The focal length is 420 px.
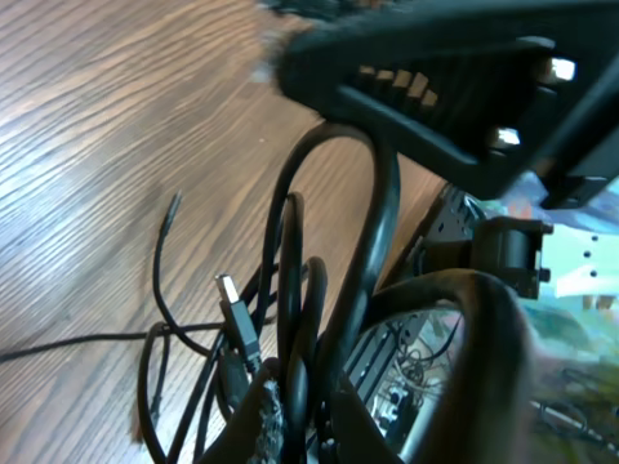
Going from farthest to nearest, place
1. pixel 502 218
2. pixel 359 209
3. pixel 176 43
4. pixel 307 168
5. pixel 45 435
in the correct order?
pixel 359 209 → pixel 307 168 → pixel 502 218 → pixel 176 43 → pixel 45 435

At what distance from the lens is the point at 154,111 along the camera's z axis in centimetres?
36.5

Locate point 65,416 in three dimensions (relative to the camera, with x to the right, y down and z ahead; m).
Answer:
(-0.179, 0.135, 0.304)

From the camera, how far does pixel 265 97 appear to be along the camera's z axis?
0.44m

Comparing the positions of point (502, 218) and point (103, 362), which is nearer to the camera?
point (103, 362)

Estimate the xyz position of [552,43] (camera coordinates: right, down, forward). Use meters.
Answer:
(0.053, -0.041, 0.090)

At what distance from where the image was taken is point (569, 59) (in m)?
0.09

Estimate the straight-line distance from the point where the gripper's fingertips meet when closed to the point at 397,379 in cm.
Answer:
42.6

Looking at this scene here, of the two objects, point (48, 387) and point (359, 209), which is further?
point (359, 209)

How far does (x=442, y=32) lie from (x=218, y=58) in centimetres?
36.3

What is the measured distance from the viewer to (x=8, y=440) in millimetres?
283

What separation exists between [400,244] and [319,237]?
5.17 inches

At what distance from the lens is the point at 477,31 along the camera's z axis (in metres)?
0.09

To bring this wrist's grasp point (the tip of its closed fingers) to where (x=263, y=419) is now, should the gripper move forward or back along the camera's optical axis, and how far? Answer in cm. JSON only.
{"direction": "back", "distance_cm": 3.0}

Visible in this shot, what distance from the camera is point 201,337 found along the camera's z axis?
37.2 cm

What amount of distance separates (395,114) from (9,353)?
313mm

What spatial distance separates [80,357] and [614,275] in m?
0.45

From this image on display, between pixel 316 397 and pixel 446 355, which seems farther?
pixel 446 355

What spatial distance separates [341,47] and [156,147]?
306mm

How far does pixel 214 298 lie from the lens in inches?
15.06

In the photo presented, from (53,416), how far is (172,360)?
0.09 m

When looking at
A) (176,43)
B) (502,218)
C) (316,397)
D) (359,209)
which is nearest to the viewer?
(316,397)

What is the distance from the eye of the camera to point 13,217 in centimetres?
29.7

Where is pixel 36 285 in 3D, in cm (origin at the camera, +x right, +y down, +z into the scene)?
(-19.7, 3.9, 30.1)

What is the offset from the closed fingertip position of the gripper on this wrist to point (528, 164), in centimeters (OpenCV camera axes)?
(6.1, -5.3, 2.0)

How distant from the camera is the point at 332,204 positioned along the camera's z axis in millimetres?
480

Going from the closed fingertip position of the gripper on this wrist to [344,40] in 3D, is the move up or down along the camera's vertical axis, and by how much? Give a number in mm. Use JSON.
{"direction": "up", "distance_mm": 76}
